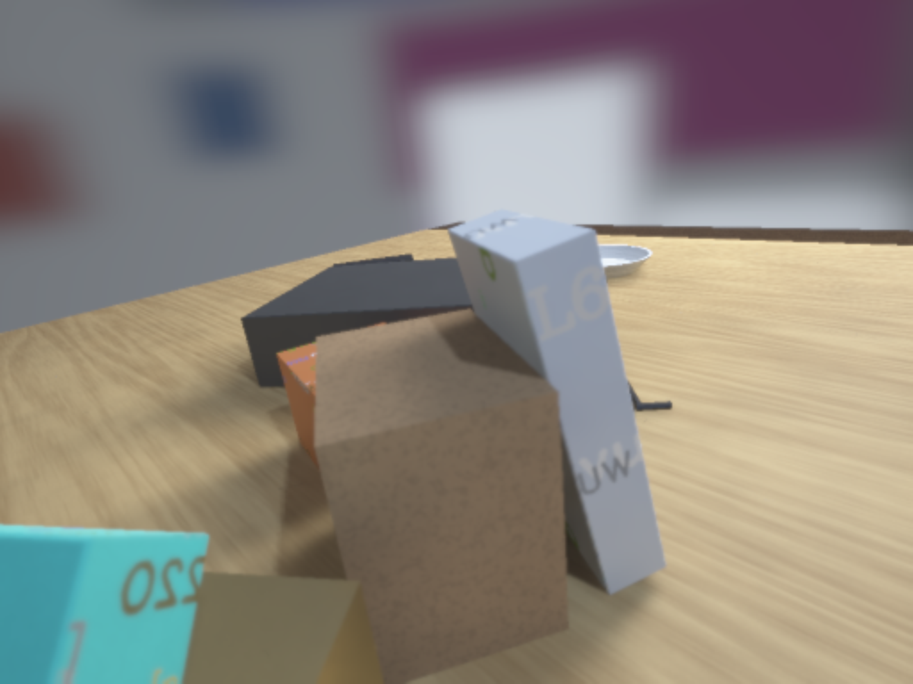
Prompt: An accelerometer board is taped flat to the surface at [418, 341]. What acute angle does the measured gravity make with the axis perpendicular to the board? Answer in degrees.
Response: 0°

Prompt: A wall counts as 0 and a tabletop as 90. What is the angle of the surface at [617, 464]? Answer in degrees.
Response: 0°

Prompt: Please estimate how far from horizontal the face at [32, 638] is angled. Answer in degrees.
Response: 48°

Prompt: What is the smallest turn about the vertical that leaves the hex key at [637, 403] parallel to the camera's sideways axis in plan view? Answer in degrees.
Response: 86°

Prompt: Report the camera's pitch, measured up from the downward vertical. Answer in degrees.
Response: 69°

